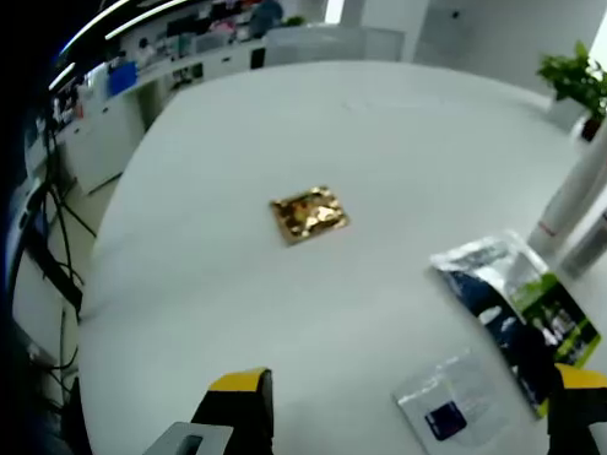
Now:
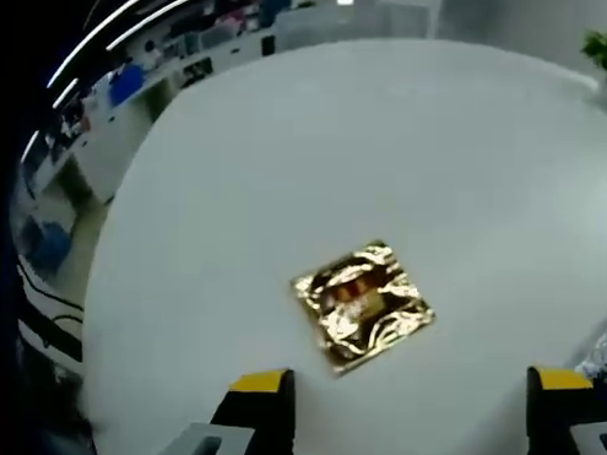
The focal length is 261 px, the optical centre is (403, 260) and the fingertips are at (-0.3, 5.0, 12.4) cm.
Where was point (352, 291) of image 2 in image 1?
[303, 206]
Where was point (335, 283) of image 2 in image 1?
[295, 204]
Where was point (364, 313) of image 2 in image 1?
[309, 216]
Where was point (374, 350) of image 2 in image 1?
[313, 233]
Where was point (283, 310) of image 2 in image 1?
[262, 216]
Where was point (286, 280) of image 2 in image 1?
[265, 202]
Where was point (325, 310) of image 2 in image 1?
[287, 215]
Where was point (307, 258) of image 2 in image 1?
[280, 192]
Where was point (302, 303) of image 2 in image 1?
[274, 212]
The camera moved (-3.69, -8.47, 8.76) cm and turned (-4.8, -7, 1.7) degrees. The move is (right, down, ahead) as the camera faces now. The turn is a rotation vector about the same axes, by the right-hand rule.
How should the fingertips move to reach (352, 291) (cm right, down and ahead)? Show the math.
In image 1: (303, 206)
Lens distortion: small
Corrected for the turn = (303, 206) rotated by (4.8, 7, -1.7) degrees = (335, 188)
Shift in y = 188 - 291 = -103 px
Pixels from centre = 188 - 260 = -72 px
Depth = (focal length × move down - pixels from centre × move ahead) / shift = (261 × (-8.47) - (-72) × 8.76) / (-103) = (-2210.67 - (-630.72)) / (-103) = -1579.95 / (-103) = 15.3 cm
Right of the camera = (x - centre x) × depth / focal length = (352 - 403) × 15.3 / 261 = -3.0 cm
Down from the camera = (y - centre y) × depth / focal length = (291 - 260) × 15.3 / 261 = 1.8 cm
From the fingertips = (right, down, depth) - fingertips = (-3.0, 1.8, 15.3) - (-0.3, 5.0, 12.4) = (-2.7, -3.2, 2.9) cm
Between the fingers? no
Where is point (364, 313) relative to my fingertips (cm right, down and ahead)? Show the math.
In image 1: (309, 216)
Lens distortion: small
Corrected for the turn = (309, 216) rotated by (4.8, 7, -1.7) degrees = (341, 197)
Shift in y = 197 - 313 = -116 px
Pixels from centre = 197 - 260 = -63 px
Depth = (focal length × move down - pixels from centre × move ahead) / shift = (261 × (-8.47) - (-63) × 8.76) / (-116) = (-2210.67 - (-551.88)) / (-116) = -1658.79 / (-116) = 14.3 cm
Right of the camera = (x - centre x) × depth / focal length = (364 - 403) × 14.3 / 261 = -2.1 cm
Down from the camera = (y - centre y) × depth / focal length = (313 - 260) × 14.3 / 261 = 2.9 cm
From the fingertips = (right, down, depth) - fingertips = (-2.1, 2.9, 14.3) - (-0.3, 5.0, 12.4) = (-1.8, -2.1, 1.9) cm
Between the fingers? no
